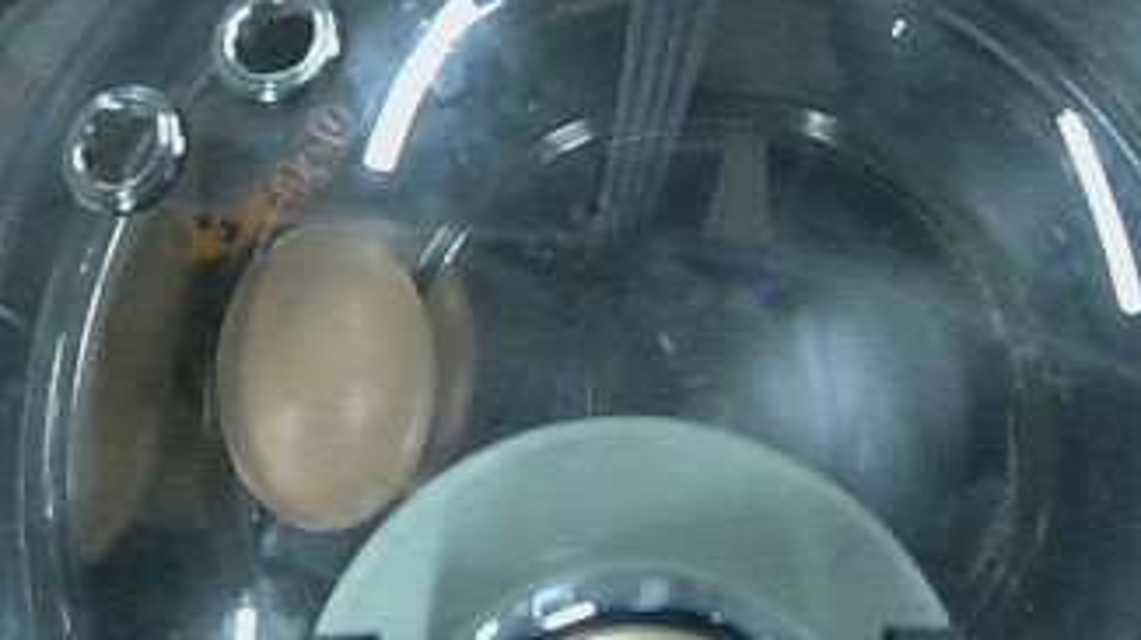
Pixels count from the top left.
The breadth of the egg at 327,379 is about 42 millimetres.
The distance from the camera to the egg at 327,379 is 293 millimetres.
